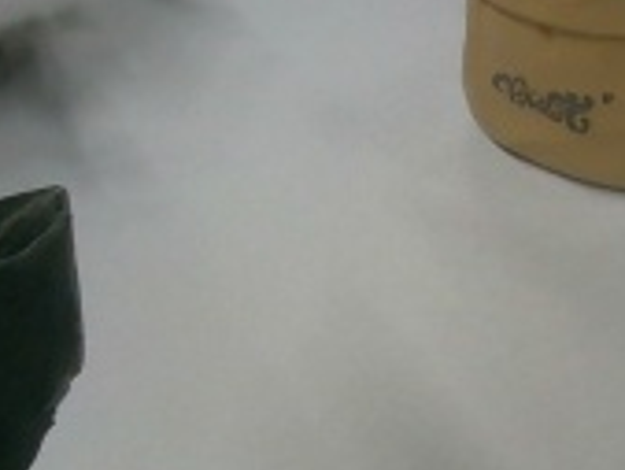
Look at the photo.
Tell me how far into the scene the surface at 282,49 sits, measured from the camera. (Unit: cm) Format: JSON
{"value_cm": 33.1}
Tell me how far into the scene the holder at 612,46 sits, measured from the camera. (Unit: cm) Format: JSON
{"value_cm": 18.8}
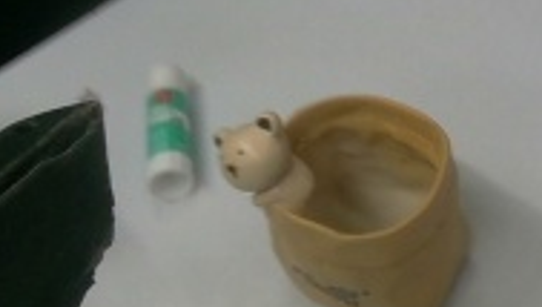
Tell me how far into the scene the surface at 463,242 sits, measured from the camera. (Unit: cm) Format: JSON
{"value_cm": 26.0}
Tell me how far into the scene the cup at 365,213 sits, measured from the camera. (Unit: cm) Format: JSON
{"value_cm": 30.3}
